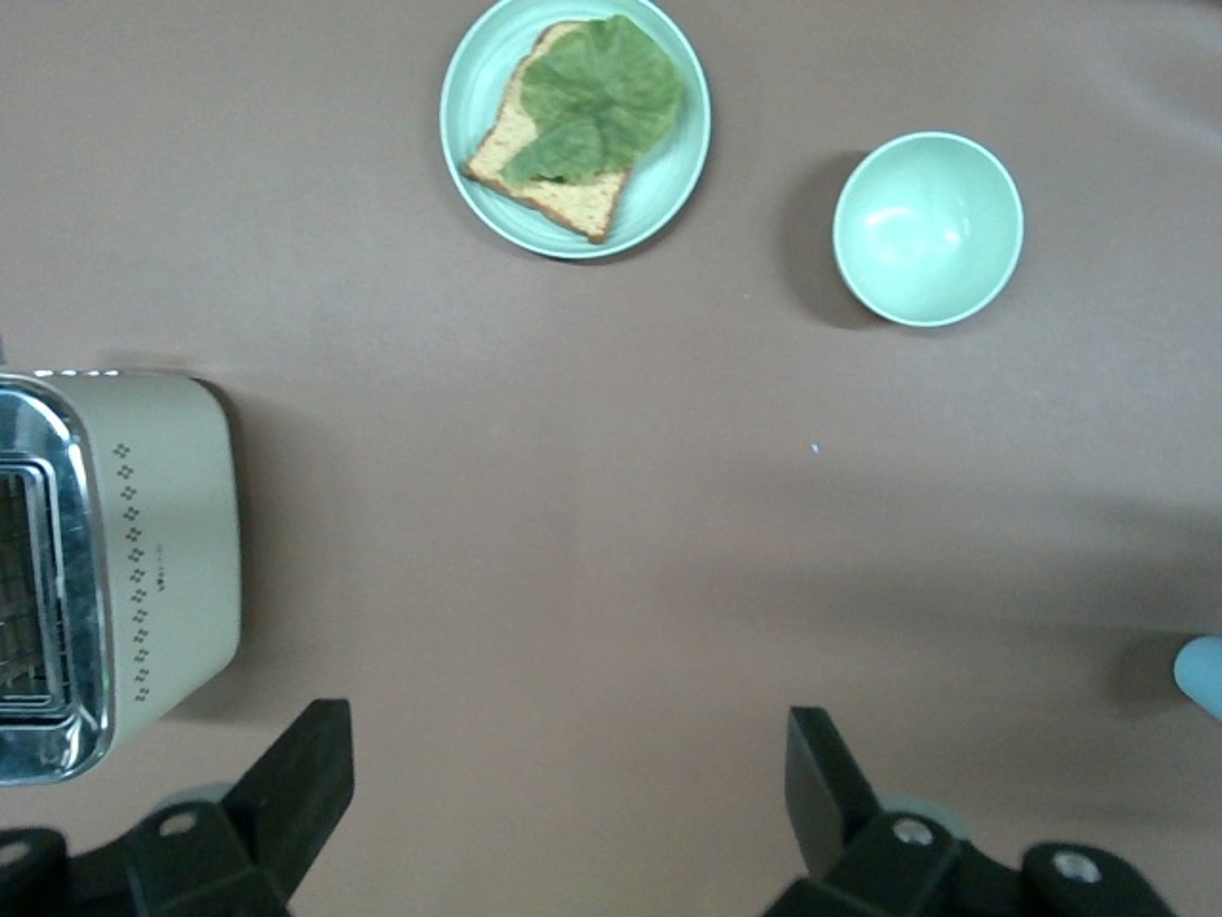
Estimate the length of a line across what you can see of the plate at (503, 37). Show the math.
Real span ~ 20.1 cm
Edge pixels: (442, 129), (711, 129)
Span in the image = 711 - 442 = 269 px
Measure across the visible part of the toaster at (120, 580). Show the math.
Real span ~ 24.5 cm
Edge pixels: (120, 371), (120, 744)
Span in the image = 744 - 371 = 373 px
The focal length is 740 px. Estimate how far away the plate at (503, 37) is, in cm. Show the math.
Distance from the camera = focal length * real span / span in the image = 740 * 20.1 / 269 = 55.3 cm
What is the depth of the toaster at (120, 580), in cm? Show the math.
Distance from the camera = focal length * real span / span in the image = 740 * 24.5 / 373 = 48.6 cm
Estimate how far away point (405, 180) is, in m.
0.571
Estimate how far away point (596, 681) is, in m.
0.621
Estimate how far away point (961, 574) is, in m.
0.608
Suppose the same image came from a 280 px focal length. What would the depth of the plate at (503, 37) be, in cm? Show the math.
Distance from the camera = focal length * real span / span in the image = 280 * 20.1 / 269 = 20.9 cm
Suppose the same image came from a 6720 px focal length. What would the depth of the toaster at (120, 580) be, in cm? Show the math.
Distance from the camera = focal length * real span / span in the image = 6720 * 24.5 / 373 = 441.4 cm
